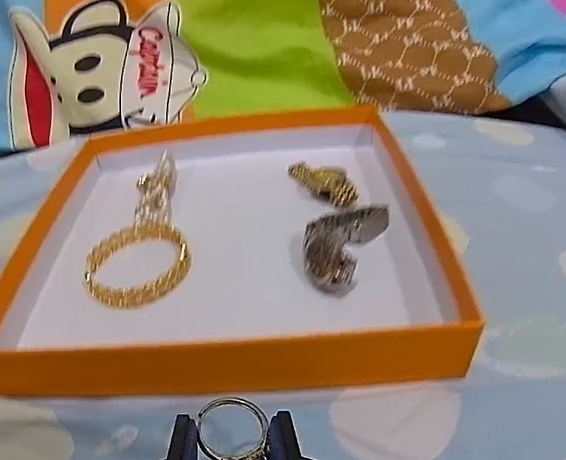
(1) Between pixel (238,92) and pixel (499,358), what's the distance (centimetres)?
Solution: 34.5 centimetres
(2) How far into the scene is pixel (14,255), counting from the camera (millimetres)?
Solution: 209 millimetres
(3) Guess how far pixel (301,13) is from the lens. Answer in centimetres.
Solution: 42.9 centimetres
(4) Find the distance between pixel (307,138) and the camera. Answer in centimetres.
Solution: 32.4 centimetres
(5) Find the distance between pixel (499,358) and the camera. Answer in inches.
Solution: 6.9 inches
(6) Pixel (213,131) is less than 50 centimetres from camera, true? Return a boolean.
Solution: True
